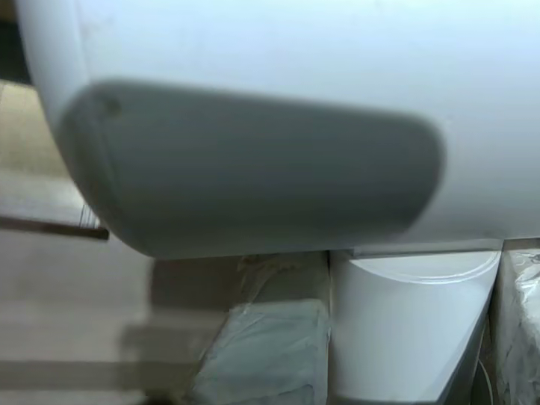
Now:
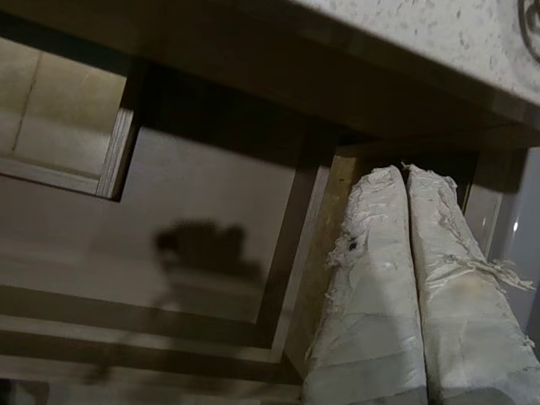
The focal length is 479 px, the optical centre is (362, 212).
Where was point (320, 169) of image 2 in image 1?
hidden
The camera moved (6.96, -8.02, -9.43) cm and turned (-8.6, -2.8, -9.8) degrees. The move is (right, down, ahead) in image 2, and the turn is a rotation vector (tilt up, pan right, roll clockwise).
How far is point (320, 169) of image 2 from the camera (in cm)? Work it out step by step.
Same point in image 1: hidden, so can't triangulate
Estimated depth ≈ 71.1 cm
